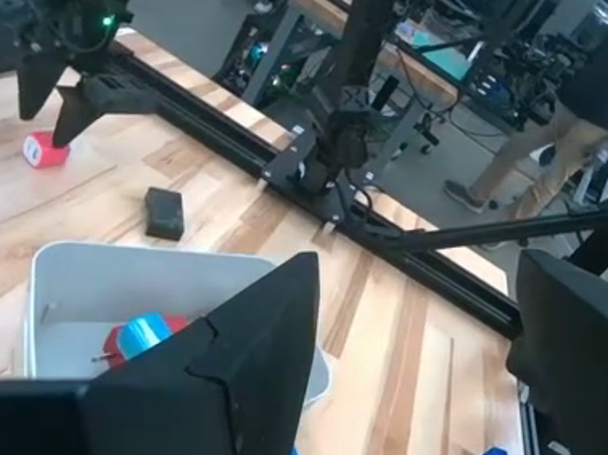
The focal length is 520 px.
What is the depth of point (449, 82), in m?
2.01
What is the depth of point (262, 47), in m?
2.63
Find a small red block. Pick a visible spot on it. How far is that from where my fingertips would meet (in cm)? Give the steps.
Where the fingertips would meet: pixel (426, 272), depth ≈ 11.0 cm
Small red block: pixel (44, 158), depth ≈ 50.5 cm
Forward = object depth - fingertip depth = 50.5 - 11.0 = 39.5 cm
Right of the fingertips ≈ -33.6 cm
Down from the fingertips ≈ -4.2 cm
Distance = √(forward² + right² + down²) = √(39.5² + (-33.6)² + (-4.2)²) = 52.0 cm
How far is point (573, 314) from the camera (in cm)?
8.3
